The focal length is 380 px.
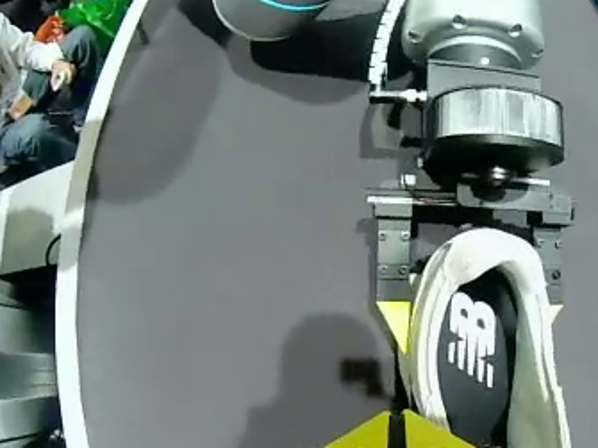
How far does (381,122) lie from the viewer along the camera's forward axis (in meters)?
0.317

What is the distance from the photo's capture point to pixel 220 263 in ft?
1.004

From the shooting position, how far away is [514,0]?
6.79 inches

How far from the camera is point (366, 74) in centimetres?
33.8

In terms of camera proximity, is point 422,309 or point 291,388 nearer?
point 422,309

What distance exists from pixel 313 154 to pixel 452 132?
0.578ft

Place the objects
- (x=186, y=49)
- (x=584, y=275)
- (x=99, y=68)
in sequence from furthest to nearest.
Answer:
(x=99, y=68) → (x=186, y=49) → (x=584, y=275)

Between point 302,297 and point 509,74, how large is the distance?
21.0cm

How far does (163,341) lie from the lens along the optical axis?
0.974 feet

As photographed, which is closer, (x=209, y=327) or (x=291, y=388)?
(x=291, y=388)

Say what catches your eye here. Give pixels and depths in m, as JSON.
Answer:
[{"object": "insole", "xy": [470, 357], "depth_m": 0.204}]

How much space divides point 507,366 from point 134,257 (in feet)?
1.041

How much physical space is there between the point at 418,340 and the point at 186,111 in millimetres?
312

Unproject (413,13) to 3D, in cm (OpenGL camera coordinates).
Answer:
(6.2, 13.5, -20.4)

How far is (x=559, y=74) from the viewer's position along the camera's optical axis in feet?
0.998

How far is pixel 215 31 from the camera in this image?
403 mm

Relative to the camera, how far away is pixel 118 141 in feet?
1.242

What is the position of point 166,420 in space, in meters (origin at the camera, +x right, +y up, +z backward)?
(-0.121, -0.156, -0.276)
